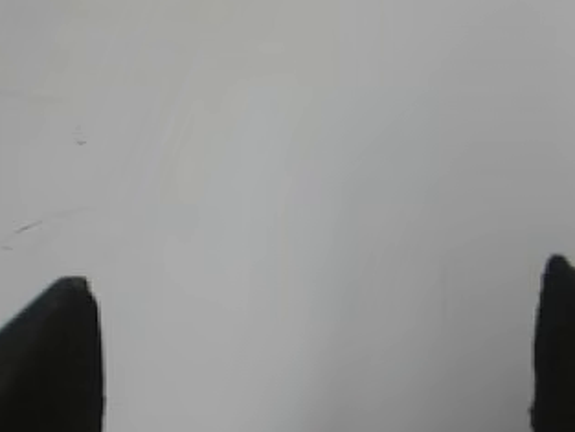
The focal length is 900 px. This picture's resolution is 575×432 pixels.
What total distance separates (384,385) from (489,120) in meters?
0.13

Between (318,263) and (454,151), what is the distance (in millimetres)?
81

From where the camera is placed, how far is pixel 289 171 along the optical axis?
39.6 cm

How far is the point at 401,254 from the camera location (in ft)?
1.22

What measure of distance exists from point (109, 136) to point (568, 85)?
0.696ft

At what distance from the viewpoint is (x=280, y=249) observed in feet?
1.24

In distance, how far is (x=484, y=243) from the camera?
1.221 feet

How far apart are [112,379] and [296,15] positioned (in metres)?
0.20

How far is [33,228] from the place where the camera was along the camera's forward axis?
1.281ft

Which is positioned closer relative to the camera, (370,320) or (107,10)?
(370,320)

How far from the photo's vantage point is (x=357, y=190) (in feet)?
1.28

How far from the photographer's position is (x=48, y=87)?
42.8 cm

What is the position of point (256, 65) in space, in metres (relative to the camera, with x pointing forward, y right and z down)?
(0.427, -0.015, -0.072)

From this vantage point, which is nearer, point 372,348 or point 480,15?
point 372,348

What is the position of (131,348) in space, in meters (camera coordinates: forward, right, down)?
(0.360, -0.061, 0.051)

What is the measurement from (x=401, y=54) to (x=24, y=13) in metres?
0.19

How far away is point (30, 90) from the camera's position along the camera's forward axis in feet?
1.41

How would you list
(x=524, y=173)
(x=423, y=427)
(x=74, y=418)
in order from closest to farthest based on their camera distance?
(x=74, y=418) → (x=423, y=427) → (x=524, y=173)

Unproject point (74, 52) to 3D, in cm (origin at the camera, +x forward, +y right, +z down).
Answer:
(43.9, -10.3, -8.0)

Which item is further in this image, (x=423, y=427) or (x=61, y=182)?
(x=61, y=182)

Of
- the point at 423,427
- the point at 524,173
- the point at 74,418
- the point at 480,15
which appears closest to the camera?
the point at 74,418

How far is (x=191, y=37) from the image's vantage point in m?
0.44

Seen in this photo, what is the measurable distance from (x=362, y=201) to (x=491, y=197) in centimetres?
5.5
